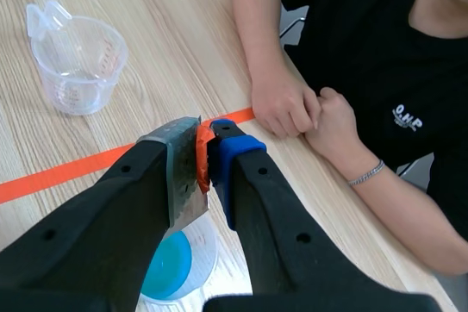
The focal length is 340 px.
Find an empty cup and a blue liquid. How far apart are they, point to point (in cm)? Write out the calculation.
Empty cup: pixel (79, 61), depth ≈ 42.1 cm
Blue liquid: pixel (169, 265), depth ≈ 35.4 cm
Difference in the image plane ≈ 26.0 cm
Depth difference = 42.1 - 35.4 = 6.7 cm
Distance = sqrt(difference in the image plane^2 + depth difference^2) = sqrt(26.0^2 + 6.7^2) = 26.8 cm
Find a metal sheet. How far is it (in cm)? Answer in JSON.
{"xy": [182, 171], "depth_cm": 11.3}
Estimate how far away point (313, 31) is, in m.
0.644
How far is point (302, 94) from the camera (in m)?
0.509
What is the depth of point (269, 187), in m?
0.083
